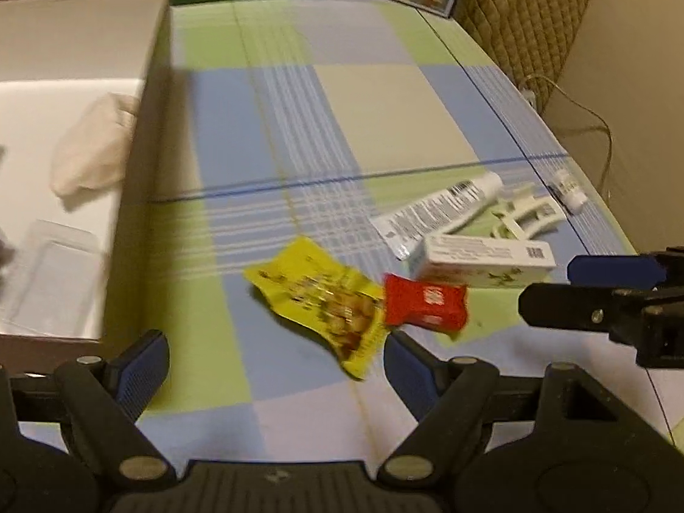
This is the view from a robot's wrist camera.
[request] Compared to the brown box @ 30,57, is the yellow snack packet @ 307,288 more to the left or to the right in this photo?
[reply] right
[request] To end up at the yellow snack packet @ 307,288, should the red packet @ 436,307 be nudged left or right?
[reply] left
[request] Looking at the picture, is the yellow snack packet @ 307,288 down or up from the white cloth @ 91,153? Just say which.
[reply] down
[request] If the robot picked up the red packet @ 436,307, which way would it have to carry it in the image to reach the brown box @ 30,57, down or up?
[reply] up
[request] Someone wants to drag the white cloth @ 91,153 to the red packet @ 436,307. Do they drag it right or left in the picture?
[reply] right
